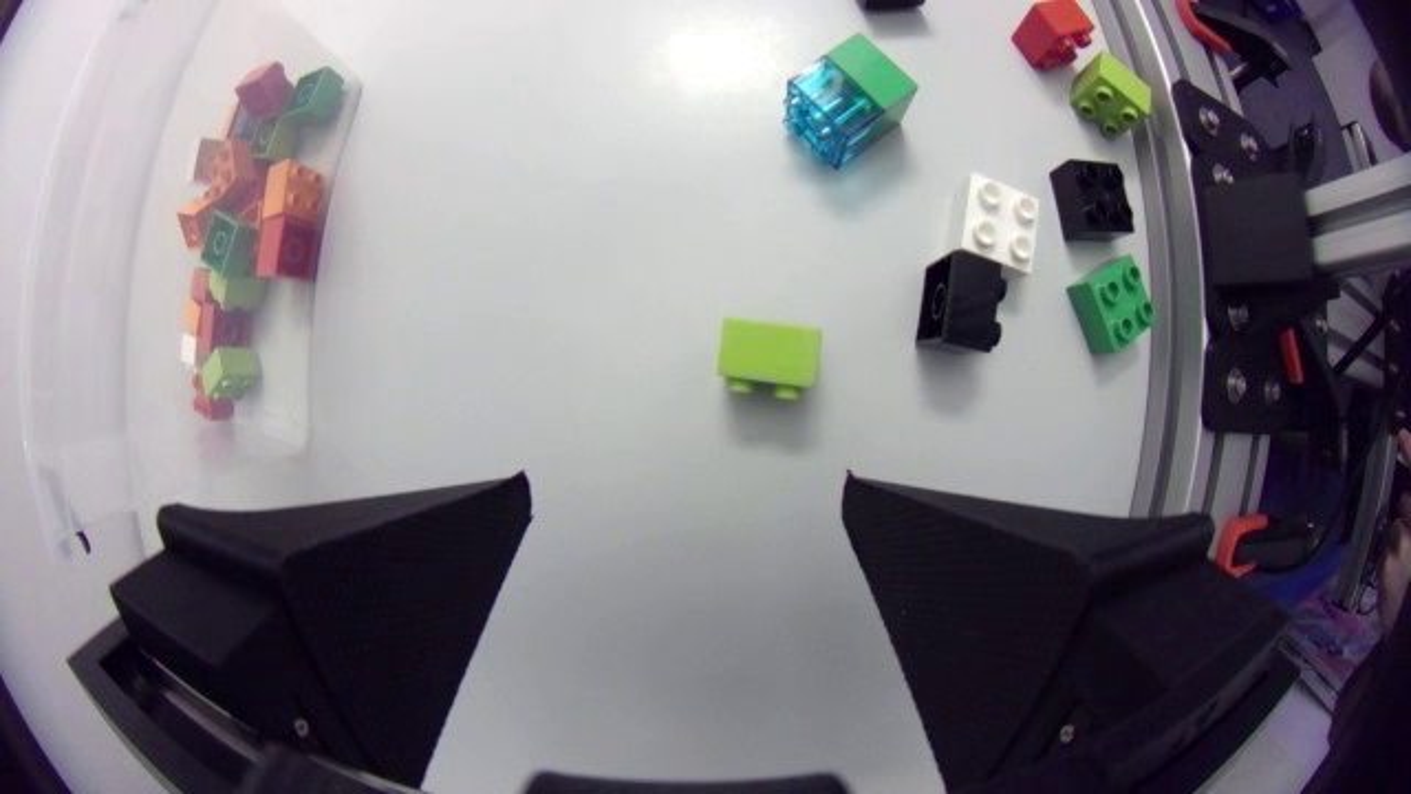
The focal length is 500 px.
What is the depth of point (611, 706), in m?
0.195
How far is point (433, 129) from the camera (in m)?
0.211
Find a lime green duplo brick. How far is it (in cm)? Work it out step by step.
Position in the image: (766, 349)
Edge pixels: (720, 353), (816, 365)
Size in the image = √((816 - 720)² + (365 - 353)²) = 97 px
True size ≈ 3.1 cm
Distance = focal length × true size / size in the image = 500 × 3.1 / 97 = 16.0 cm
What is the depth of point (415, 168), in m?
0.212
